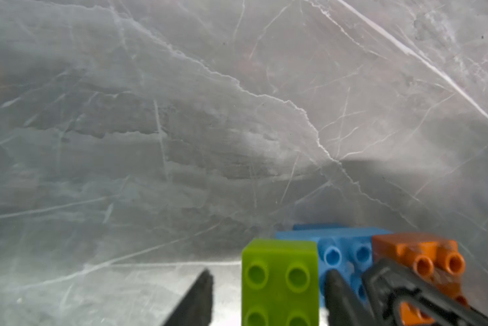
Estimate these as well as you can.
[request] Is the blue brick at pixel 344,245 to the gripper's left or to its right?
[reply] To center on the blue brick at pixel 344,245, the arm must translate right.
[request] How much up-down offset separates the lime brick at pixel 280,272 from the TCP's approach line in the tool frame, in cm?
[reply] In tool coordinates, the vertical delta from the gripper's pointing axis to the lime brick at pixel 280,272 is 1.7 centimetres up.
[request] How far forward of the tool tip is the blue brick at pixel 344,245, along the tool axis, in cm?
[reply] The fingertips would come level with the blue brick at pixel 344,245 after a forward move of 1.4 centimetres.
